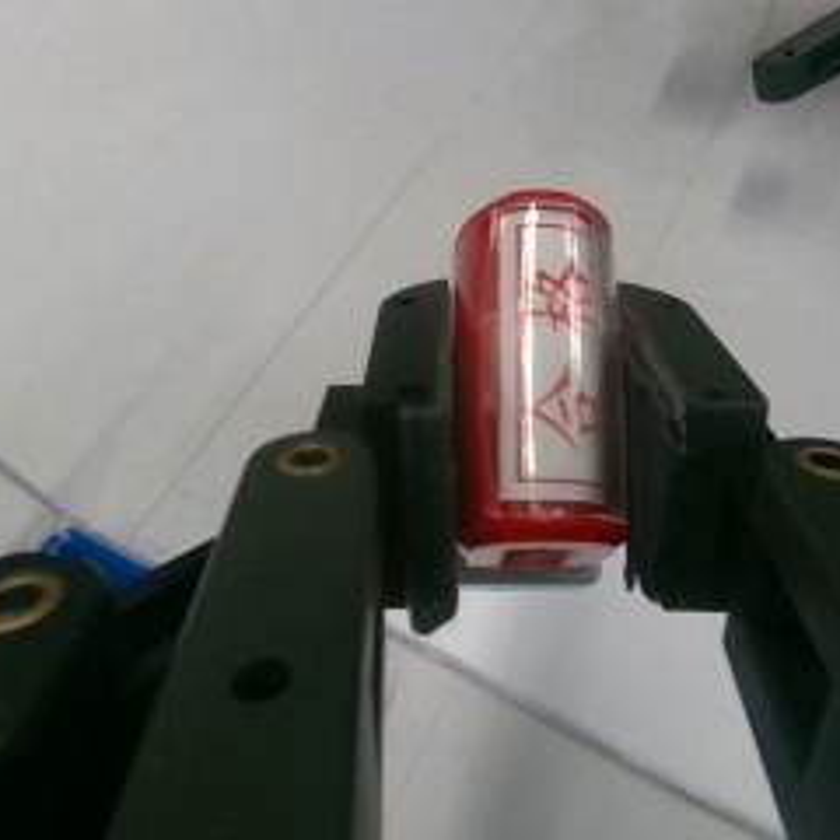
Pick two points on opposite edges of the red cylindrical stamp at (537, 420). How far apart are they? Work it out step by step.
Real size ≈ 5.2 cm
Endpoints: (530, 190), (543, 568)
Size in pixels = sqrt((543 - 530)^2 + (568 - 190)^2) = 378 px
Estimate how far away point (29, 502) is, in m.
0.198
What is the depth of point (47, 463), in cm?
20.3
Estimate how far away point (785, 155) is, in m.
0.303
